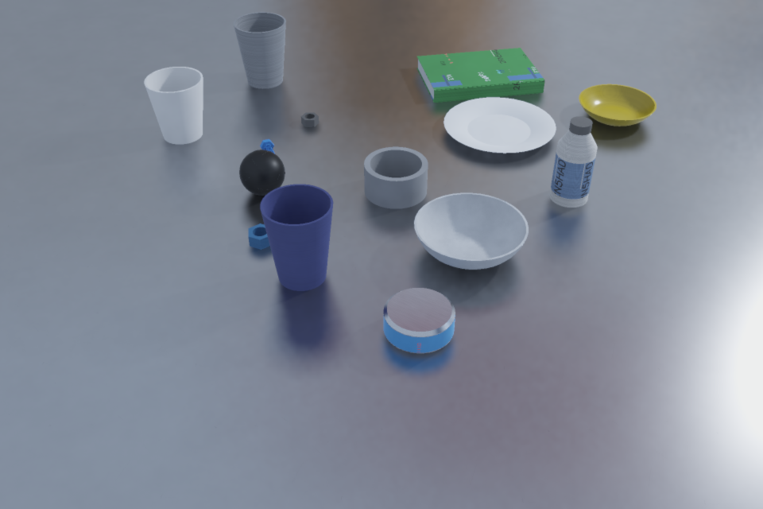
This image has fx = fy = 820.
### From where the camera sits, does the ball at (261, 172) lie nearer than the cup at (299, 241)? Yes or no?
No.

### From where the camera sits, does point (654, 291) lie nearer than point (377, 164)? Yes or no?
Yes.

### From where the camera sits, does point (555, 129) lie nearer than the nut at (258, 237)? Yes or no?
No.

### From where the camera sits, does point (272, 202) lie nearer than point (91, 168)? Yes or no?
Yes.

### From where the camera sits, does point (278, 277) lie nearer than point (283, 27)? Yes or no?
Yes.

